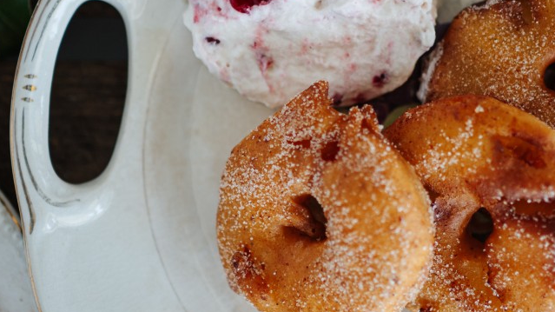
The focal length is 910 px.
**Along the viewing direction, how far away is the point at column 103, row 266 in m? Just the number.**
0.274

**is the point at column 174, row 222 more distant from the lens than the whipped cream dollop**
Yes

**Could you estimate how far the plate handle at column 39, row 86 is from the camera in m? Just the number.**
0.261

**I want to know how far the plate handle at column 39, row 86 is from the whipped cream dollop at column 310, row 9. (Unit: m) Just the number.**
0.082

